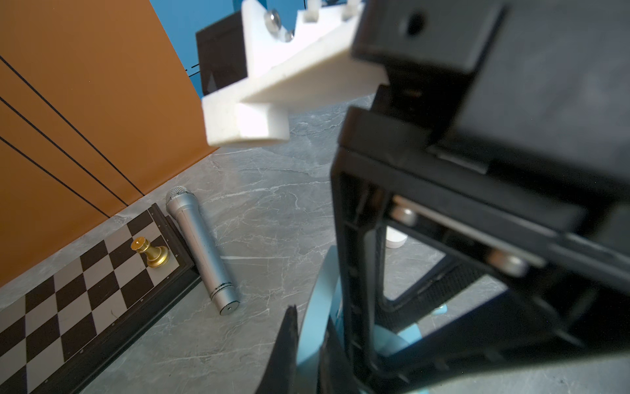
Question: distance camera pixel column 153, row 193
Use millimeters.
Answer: 463mm

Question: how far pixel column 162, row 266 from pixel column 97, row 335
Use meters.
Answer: 0.092m

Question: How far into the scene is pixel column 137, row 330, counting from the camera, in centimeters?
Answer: 28.8cm

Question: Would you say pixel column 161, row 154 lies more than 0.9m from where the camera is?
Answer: no

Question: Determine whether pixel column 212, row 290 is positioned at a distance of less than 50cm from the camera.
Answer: yes

